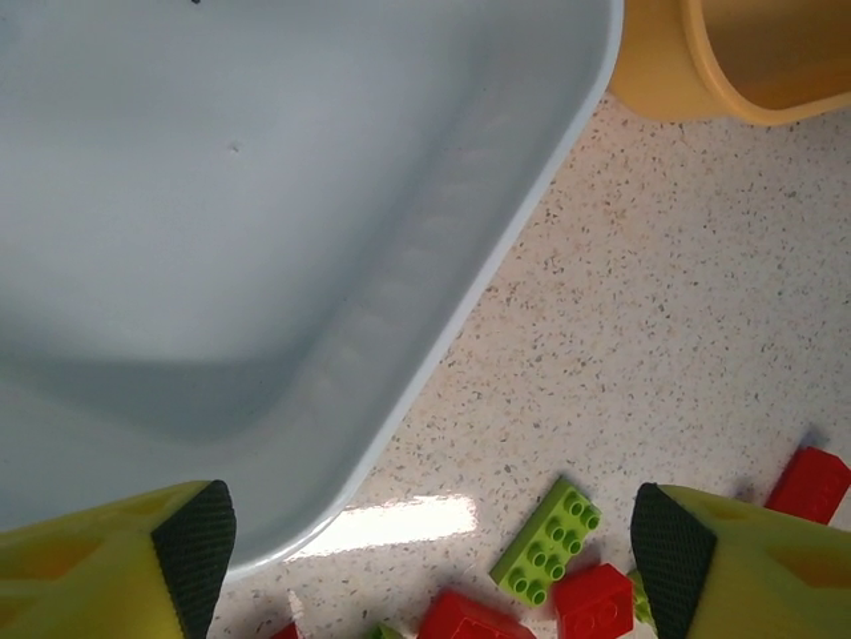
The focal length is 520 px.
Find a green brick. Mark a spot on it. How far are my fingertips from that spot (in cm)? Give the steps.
Where the fingertips would meet: pixel (432, 509), depth ≈ 9.3 cm
Green brick: pixel (551, 538), depth ≈ 26.5 cm
Ahead = object depth − fingertip depth = 26.5 − 9.3 = 17.2 cm
Right of the fingertips ≈ 6.4 cm
Down from the fingertips ≈ 7.9 cm
Distance = √(ahead² + right² + down²) = √(17.2² + 6.4² + 7.9²) = 20.0 cm
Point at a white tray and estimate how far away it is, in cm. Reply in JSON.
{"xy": [267, 199], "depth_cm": 19.3}
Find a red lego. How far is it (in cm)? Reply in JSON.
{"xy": [814, 482], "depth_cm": 34.6}
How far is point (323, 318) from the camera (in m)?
0.209
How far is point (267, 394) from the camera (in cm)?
20.5
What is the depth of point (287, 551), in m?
0.152
